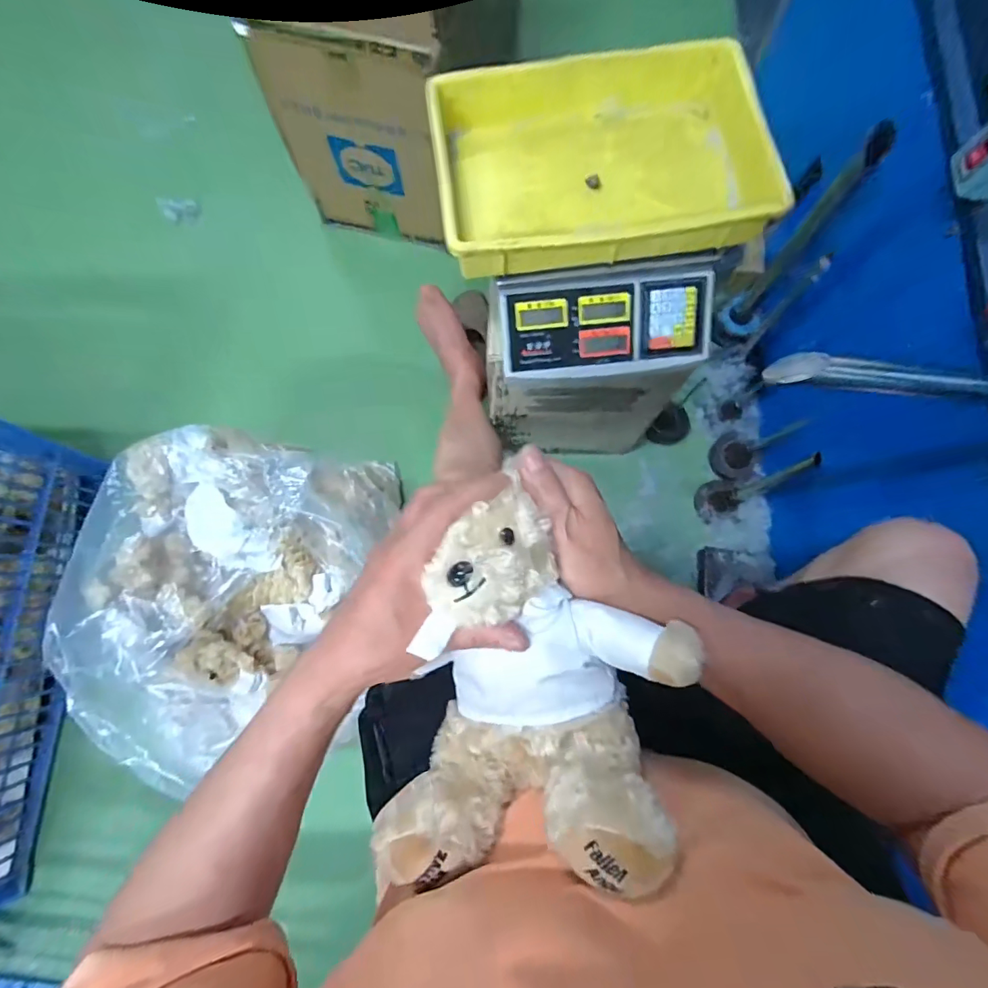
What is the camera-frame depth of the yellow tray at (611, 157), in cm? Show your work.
Opposite edges: (437, 183), (773, 139)
True size across the view ≈ 39.0 cm
Apparent size = sqrt((773 - 437)^2 + (183 - 139)^2) = 339 px
Focal length ≈ 460 px
Depth = focal length * true size / apparent size = 460 * 39.0 / 339 = 52.9 cm
